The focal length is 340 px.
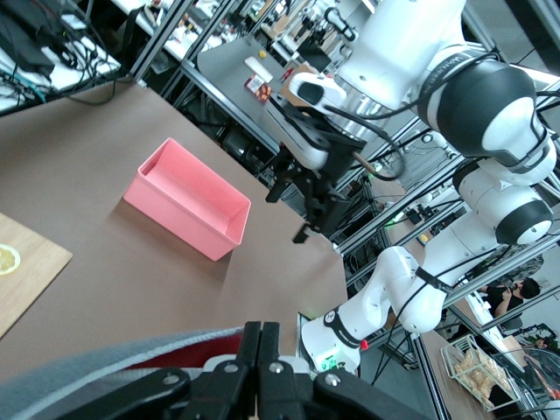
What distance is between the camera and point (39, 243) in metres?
0.65

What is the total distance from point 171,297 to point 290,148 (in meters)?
0.53

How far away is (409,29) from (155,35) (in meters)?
1.19

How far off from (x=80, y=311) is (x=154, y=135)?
2.445ft

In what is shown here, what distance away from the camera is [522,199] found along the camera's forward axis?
573mm

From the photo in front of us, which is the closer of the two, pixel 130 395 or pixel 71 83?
pixel 130 395

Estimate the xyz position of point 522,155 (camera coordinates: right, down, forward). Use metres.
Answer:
(0.358, -0.087, 0.501)

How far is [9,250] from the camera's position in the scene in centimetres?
59.5

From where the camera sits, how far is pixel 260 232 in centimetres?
129.8

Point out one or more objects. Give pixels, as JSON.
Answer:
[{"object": "cloth", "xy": [79, 372]}]

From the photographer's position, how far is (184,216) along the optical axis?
902 millimetres

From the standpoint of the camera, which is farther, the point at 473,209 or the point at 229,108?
the point at 229,108

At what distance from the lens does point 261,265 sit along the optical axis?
3.790ft

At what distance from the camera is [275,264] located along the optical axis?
1.22 m

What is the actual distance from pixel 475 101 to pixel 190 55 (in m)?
1.91

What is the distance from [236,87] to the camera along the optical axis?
233.1 cm

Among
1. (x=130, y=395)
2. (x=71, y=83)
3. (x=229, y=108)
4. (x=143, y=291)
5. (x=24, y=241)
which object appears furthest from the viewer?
(x=229, y=108)

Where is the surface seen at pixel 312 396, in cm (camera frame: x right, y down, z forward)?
(1.0, 5.9, 10.8)
